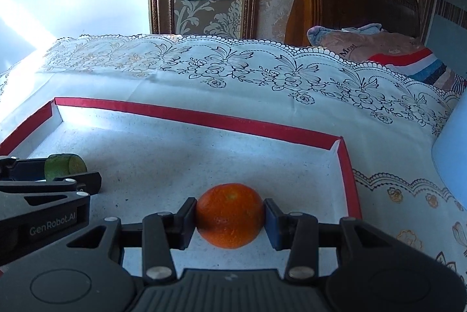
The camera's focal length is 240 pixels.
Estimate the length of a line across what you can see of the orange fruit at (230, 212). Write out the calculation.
Actual size ≈ 3.8 cm
Edge pixels: (230, 183), (230, 248)
Apparent size = 248 − 183 = 65 px
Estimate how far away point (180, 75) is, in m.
0.356
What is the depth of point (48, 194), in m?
0.106
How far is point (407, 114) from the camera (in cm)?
31.6
